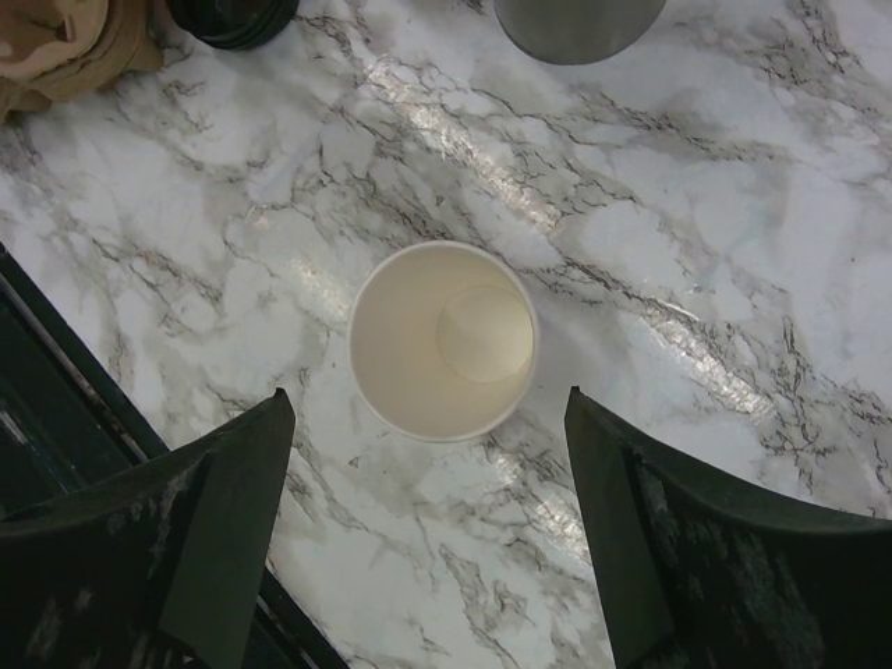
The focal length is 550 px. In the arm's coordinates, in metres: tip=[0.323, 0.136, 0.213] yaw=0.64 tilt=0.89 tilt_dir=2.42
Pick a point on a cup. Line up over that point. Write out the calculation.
Cup: at (443, 328)
Spot straight below the gripper: (519, 367)
Error right in the picture ≈ -0.048 m
Error up in the picture ≈ 0.024 m
Picture right, in the arm's axes = (cos(yaw), sin(yaw)) = (cos(0.64), sin(0.64)) = (0.802, 0.597)
Picture up, in the arm's axes = (-sin(yaw), cos(yaw)) = (-0.597, 0.802)
Move = error right × picture right + error up × picture up = -0.048 × (0.802, 0.597) + 0.024 × (-0.597, 0.802) = (-0.053, -0.009) m
New position = tip + move = (0.323, 0.136) + (-0.053, -0.009) = (0.270, 0.127) m
Length of the move = √((-0.053)² + (-0.009)²) = 0.054 m
Lined up before the move (within 0.02 m)? 0.054 ≥ 0.02, so no
